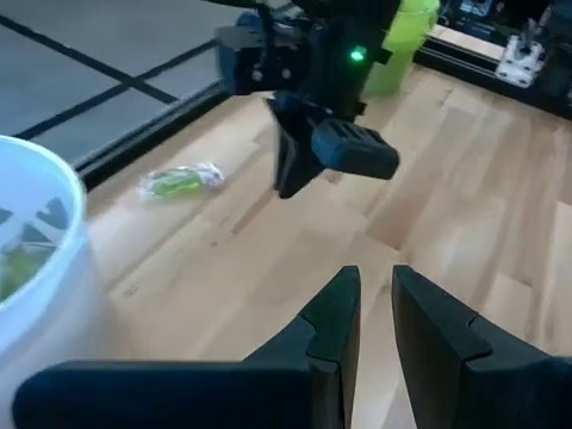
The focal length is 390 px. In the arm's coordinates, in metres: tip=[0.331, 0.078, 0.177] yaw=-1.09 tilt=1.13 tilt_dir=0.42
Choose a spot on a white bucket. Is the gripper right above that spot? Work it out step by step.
White bucket: pixel (44, 328)
Spot straight below the gripper: below the image
Error right in the image: about -0.148 m
Error up in the image: about 0.031 m
Image right, in the arm's axes = (cos(yaw), sin(yaw)) = (cos(-1.09), sin(-1.09)) = (0.462, -0.887)
Image up, in the arm's axes = (-sin(yaw), cos(yaw)) = (0.887, 0.462)
Move = error right * image right + error up * image up = -0.148 * (0.462, -0.887) + 0.031 * (0.887, 0.462) = (-0.041, 0.146) m
Target = tip + move = (0.331, 0.078) + (-0.041, 0.146) = (0.290, 0.224) m
Length of the move = sqrt((-0.041)^2 + 0.146^2) = 0.152 m
Lined up (within 0.02 m)? 0.152 >= 0.02, so no
